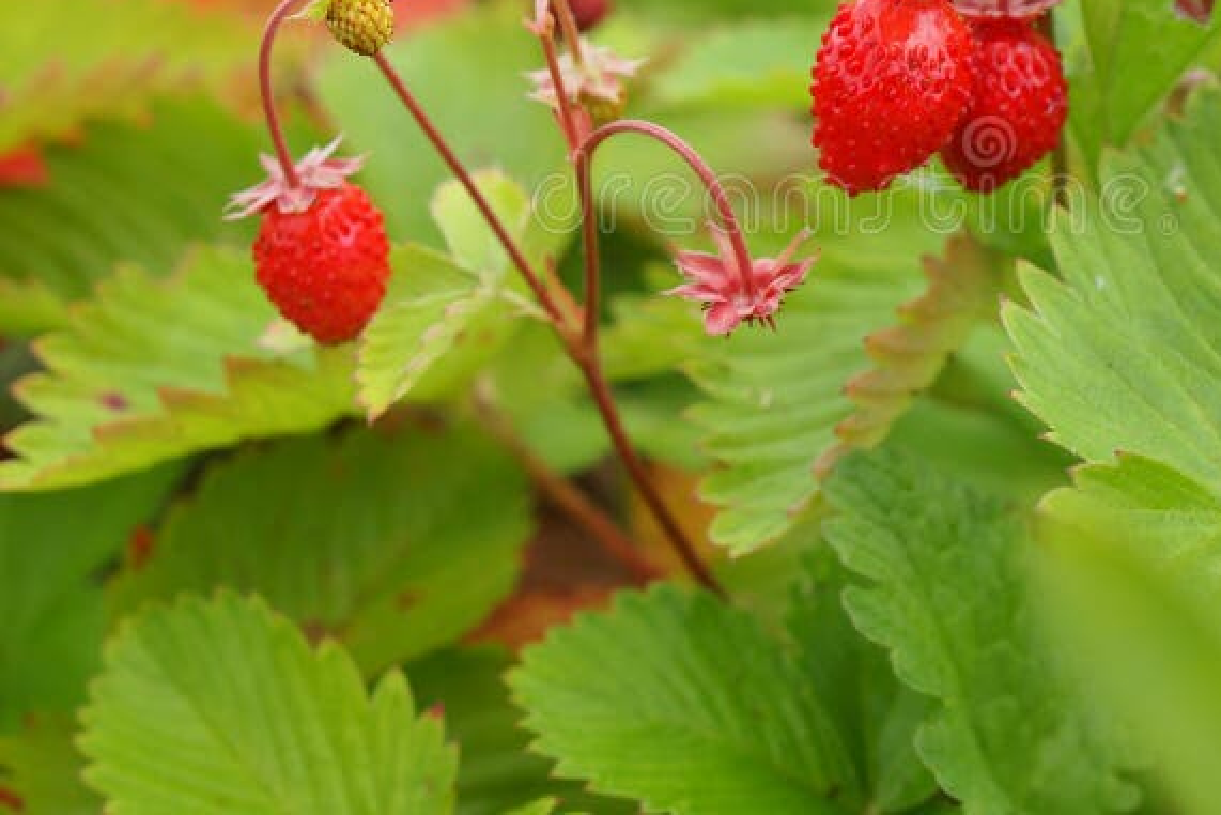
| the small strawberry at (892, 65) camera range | 163 mm |
